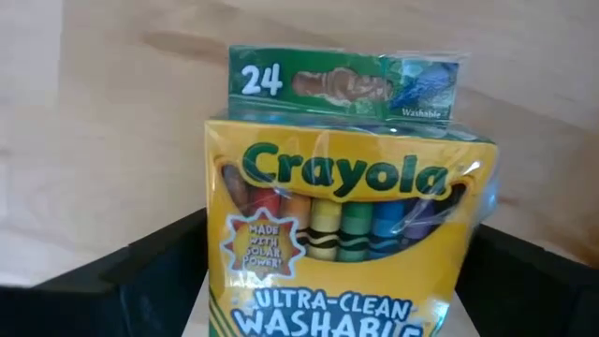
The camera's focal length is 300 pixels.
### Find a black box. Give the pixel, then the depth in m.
I don't see any black box in this image.

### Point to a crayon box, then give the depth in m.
(348, 225), 0.075 m

